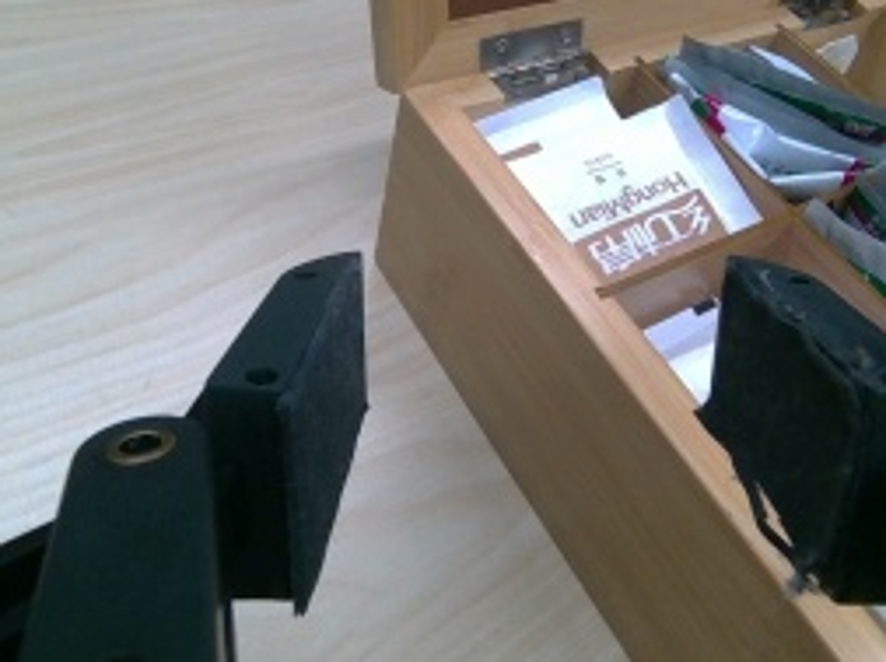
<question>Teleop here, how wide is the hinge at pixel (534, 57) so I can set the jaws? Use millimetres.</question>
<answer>20 mm</answer>
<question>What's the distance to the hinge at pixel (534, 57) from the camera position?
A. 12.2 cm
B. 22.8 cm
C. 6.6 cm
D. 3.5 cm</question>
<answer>B</answer>
